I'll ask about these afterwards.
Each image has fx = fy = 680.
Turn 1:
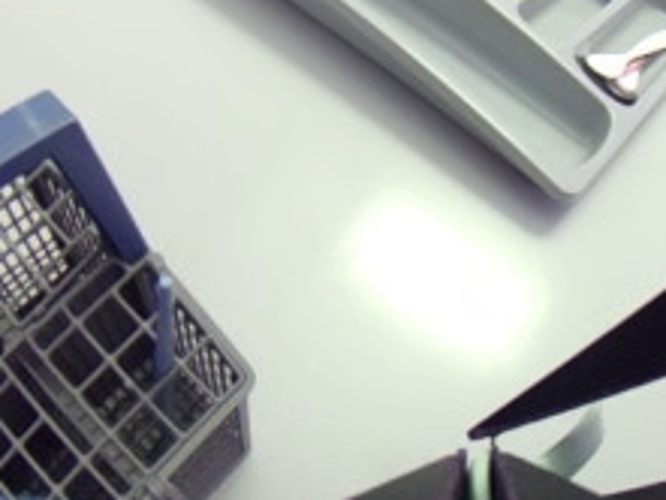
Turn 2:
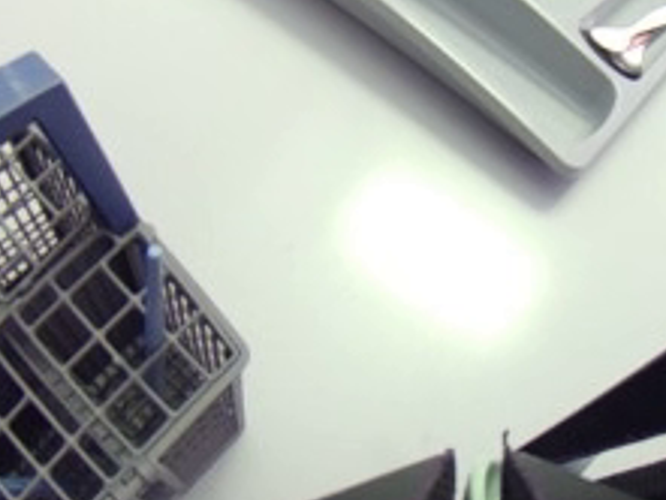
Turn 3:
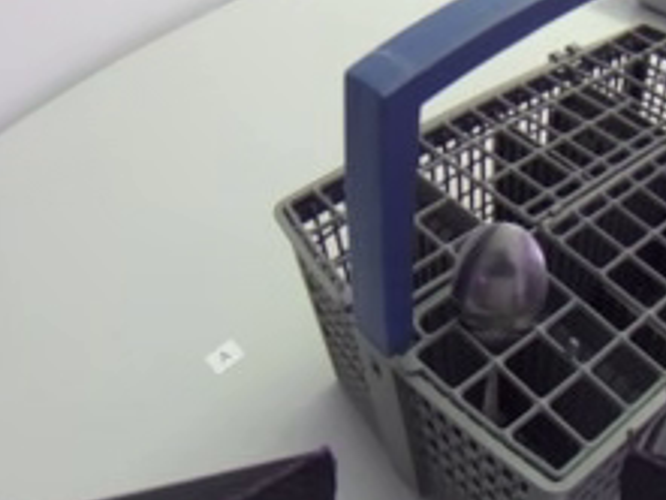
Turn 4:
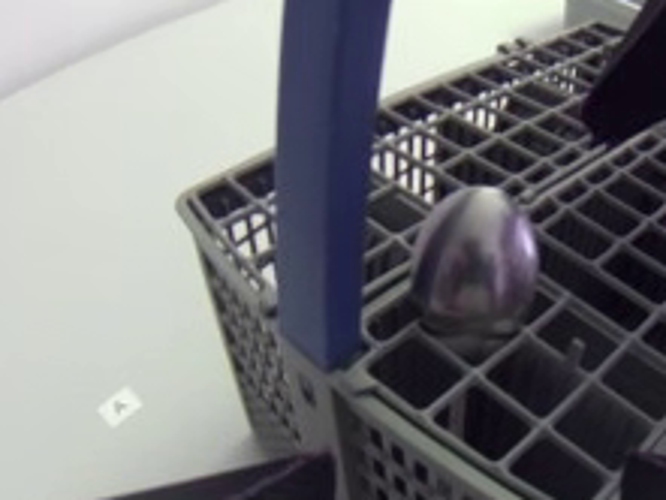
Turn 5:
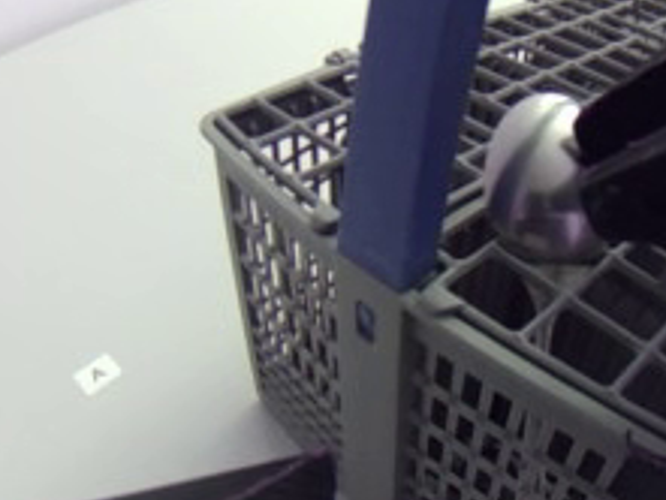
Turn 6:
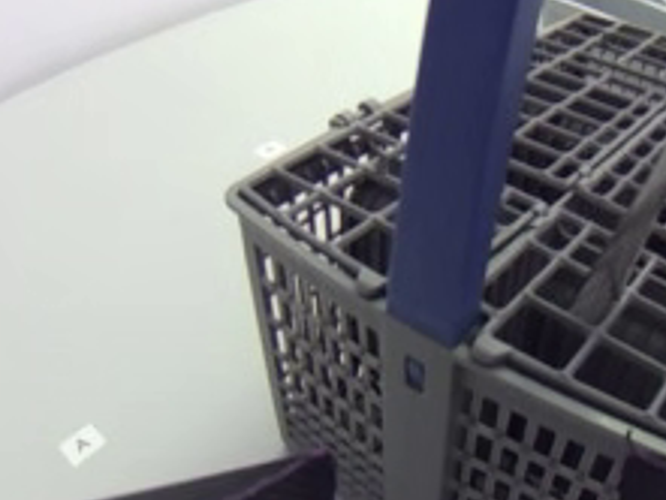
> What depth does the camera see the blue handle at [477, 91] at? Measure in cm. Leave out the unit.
10.9
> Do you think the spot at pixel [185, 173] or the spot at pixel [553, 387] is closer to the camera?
spot at pixel [553, 387]
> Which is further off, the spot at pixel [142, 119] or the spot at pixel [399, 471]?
spot at pixel [142, 119]
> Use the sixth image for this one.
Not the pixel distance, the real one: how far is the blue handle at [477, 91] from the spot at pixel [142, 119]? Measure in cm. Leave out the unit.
41.5
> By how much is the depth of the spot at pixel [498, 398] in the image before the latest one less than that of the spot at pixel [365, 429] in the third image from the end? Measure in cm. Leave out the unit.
2.6
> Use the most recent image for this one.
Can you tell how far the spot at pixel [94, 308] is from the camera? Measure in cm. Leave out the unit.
33.0
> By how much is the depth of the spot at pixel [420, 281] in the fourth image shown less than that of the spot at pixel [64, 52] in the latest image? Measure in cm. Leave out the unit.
43.0
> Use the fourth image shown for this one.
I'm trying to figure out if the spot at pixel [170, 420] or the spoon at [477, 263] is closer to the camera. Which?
spoon at [477, 263]
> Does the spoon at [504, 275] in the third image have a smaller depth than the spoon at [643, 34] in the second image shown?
yes
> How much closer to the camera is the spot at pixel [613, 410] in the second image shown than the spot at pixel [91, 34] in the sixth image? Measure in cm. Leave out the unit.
48.3
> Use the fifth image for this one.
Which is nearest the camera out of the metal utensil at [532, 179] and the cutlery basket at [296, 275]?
metal utensil
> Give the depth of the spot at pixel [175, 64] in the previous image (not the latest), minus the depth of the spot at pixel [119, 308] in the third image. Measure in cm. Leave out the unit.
7.3
